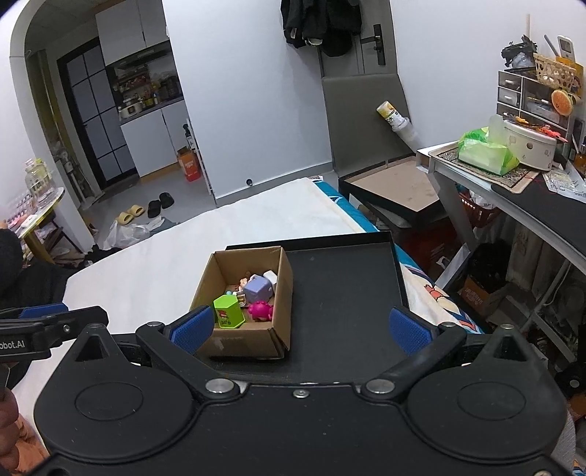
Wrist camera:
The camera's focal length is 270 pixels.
**Question:** Could you estimate how far point x=426, y=144 is from the camera? Roughly is fine.
**Answer:** approximately 1032 millimeters

**Question:** Let me know the depth of point x=351, y=142. Roughly is fine.
**Answer:** approximately 1014 millimeters

**Question:** Report the point-to-point distance between point x=313, y=55 and point x=275, y=152. Roughly is fine.
**Answer:** approximately 756 millimeters

**Question:** Next, the distance between point x=351, y=142 and point x=158, y=198. Roughly is fine.
**Answer:** approximately 1954 millimeters

**Question:** Farther one, point x=454, y=95 or point x=313, y=55?
**Answer:** point x=313, y=55

**Question:** Give me the range from the camera to point x=351, y=220. Roughly is fine.
**Answer:** approximately 733 millimeters

**Question:** What's the z-distance of point x=158, y=198 from the camera? Roughly is fine.
**Answer:** approximately 2251 millimeters

